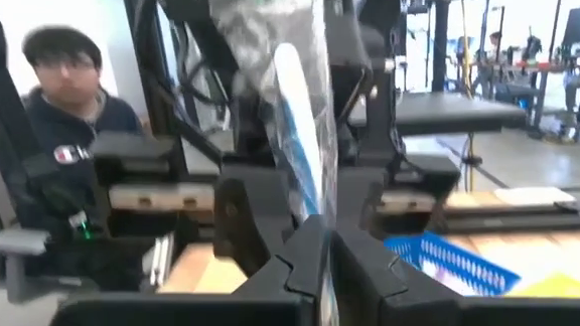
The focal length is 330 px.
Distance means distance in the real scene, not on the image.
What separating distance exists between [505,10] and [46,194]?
4986 millimetres

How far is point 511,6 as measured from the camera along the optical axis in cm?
394.9

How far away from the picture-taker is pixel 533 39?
3919 millimetres

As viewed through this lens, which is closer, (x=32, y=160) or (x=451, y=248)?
(x=451, y=248)

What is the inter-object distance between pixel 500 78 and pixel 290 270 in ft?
16.604

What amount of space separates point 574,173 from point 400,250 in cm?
330.8

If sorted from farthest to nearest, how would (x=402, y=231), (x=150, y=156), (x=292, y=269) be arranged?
1. (x=402, y=231)
2. (x=150, y=156)
3. (x=292, y=269)

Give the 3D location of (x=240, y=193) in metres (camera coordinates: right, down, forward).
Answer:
(-0.021, 0.013, 0.140)

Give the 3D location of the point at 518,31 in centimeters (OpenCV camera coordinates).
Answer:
(283.1, -163.1, 398.1)

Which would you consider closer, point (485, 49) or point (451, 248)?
point (451, 248)

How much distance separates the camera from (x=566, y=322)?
33 mm

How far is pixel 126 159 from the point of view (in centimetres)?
14.6

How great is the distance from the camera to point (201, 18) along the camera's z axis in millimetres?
190

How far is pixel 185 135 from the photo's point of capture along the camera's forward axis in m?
0.539

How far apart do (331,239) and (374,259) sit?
28 mm

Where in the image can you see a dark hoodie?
[67, 116]

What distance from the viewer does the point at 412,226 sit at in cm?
20.2

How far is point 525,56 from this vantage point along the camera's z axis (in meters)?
4.001
